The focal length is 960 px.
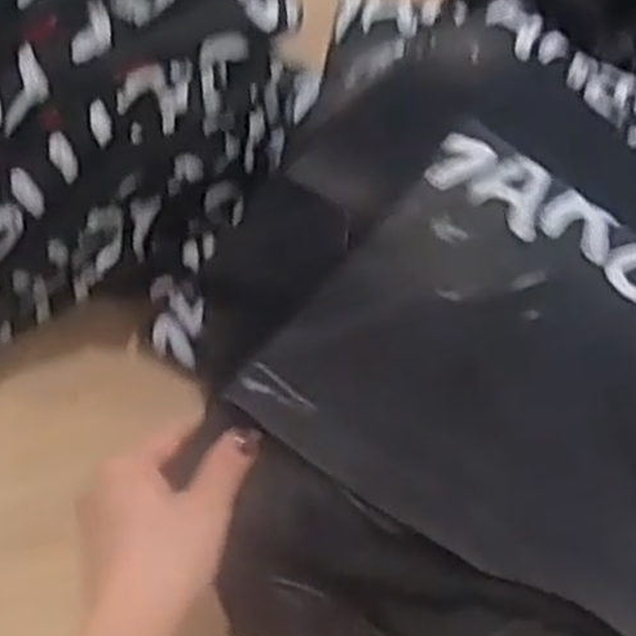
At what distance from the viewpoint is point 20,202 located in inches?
23.46

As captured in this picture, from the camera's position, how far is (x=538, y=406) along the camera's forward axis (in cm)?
47.7

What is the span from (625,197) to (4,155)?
37.6 centimetres

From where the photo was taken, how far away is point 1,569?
0.59 metres

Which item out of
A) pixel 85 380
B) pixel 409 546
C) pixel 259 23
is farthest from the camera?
pixel 85 380

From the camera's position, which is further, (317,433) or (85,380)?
(85,380)

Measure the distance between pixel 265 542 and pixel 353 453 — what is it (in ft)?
0.20

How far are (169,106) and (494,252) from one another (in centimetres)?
22.5

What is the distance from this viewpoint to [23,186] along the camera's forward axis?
0.59 metres

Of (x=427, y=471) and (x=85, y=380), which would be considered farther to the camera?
(x=85, y=380)

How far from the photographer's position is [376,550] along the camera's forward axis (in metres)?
0.46

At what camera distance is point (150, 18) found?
0.59 metres

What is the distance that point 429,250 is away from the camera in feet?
1.70

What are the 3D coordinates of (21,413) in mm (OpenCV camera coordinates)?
(-197, 64, 655)

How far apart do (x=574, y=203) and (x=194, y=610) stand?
0.30 meters

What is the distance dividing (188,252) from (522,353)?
0.27 meters

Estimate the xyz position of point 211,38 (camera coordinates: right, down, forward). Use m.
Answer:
(-0.064, -0.171, 0.600)

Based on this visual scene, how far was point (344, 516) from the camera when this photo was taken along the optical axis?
1.538 ft

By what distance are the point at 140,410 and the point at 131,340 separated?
5.5 cm

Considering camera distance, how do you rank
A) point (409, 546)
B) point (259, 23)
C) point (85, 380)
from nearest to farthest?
point (409, 546)
point (259, 23)
point (85, 380)

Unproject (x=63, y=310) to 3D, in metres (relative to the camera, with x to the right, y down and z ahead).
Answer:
(-0.177, -0.004, 0.690)

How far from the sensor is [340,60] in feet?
2.25
